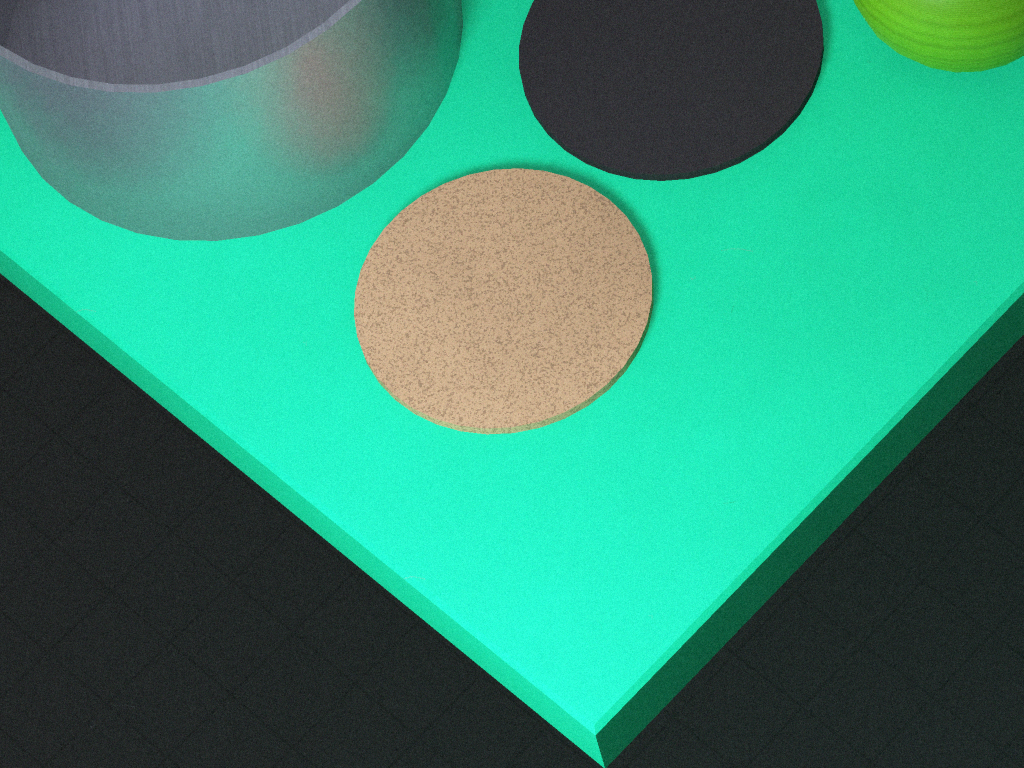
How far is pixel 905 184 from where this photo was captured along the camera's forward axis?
127.6 centimetres

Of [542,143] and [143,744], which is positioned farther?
[143,744]

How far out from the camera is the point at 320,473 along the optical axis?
1.253 meters

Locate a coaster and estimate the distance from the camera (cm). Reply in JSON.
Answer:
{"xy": [503, 301], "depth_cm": 127.1}

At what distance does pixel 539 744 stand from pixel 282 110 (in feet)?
2.950

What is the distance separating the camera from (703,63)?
1.306m

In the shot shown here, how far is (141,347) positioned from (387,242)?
9.0 cm

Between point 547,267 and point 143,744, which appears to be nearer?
point 547,267

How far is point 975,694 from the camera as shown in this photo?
2070 millimetres

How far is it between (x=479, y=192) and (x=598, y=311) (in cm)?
6.4

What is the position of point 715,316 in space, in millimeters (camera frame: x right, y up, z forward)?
(67, 22, 1261)

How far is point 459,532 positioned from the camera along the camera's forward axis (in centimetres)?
123.5

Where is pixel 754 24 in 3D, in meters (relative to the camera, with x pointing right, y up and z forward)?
(0.083, 0.123, 1.311)

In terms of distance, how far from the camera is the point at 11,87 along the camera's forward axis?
1256mm

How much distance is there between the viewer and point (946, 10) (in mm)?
1243

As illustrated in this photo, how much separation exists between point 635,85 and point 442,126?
68 millimetres

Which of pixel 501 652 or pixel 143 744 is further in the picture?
pixel 143 744

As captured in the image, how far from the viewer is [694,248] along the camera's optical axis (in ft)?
4.184
